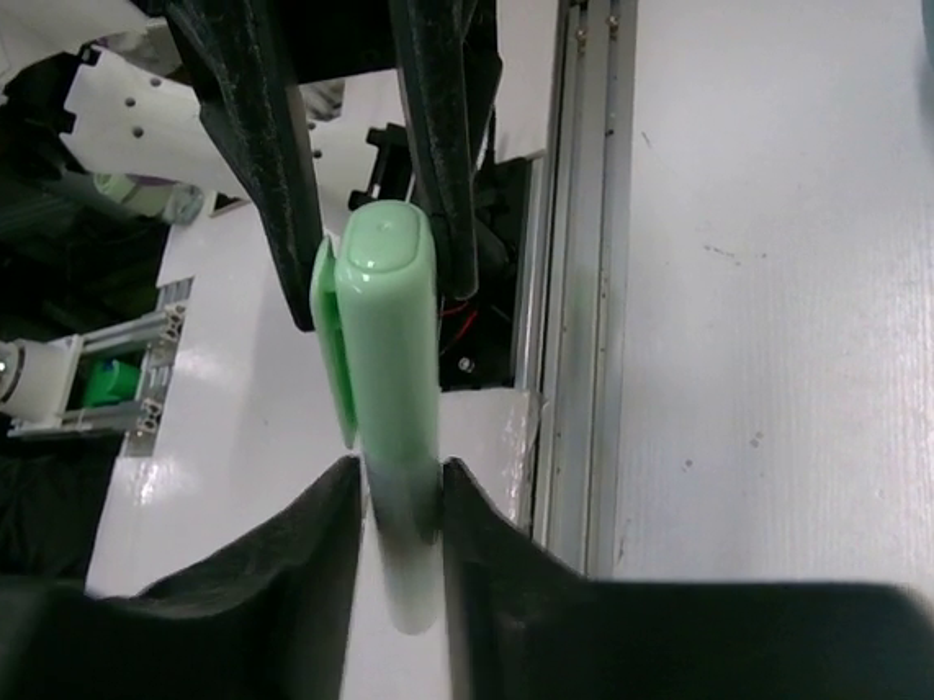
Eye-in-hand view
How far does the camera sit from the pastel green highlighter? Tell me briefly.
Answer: About 9.2 cm from the camera.
